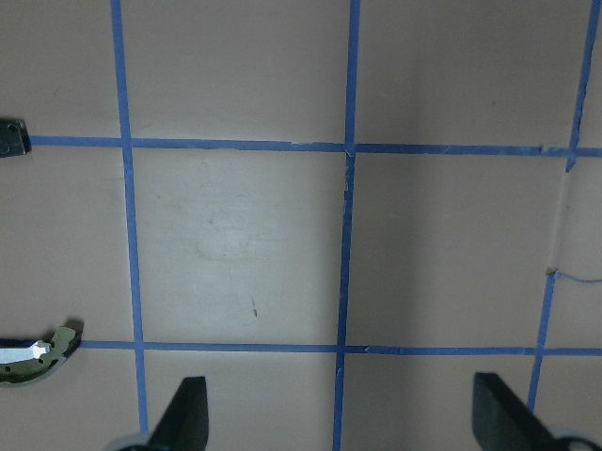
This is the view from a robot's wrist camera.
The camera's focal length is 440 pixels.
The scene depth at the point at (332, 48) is 44.7 centimetres.
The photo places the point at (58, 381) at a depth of 53.1 centimetres.
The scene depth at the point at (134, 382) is 53.3 centimetres.
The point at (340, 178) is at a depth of 47.8 centimetres.
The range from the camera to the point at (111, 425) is 54.6 centimetres.
